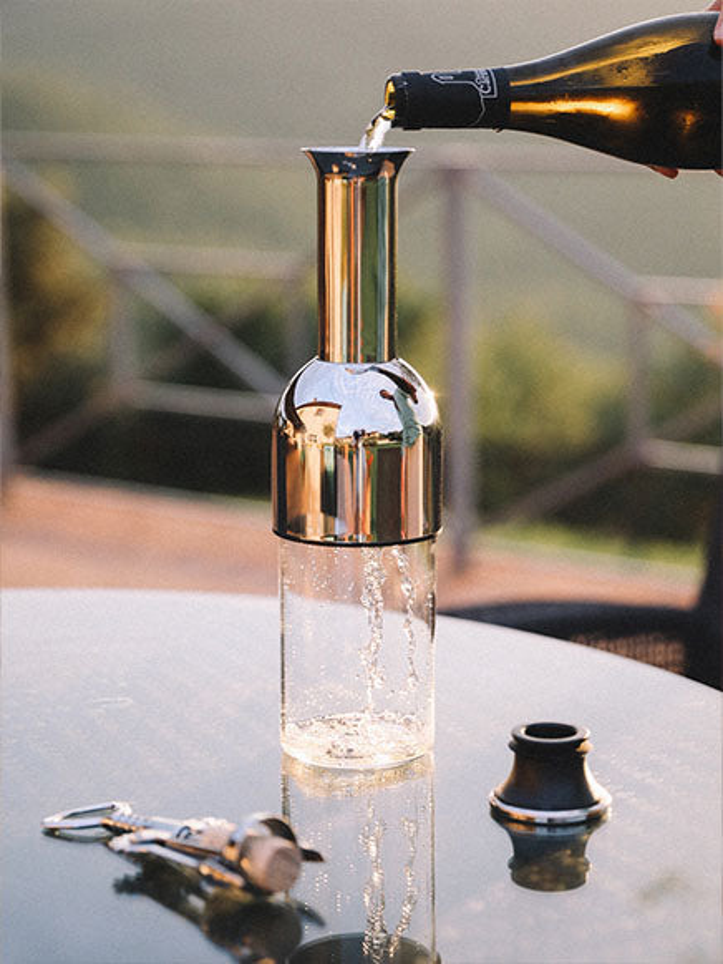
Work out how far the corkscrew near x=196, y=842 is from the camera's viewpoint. 1.34 meters
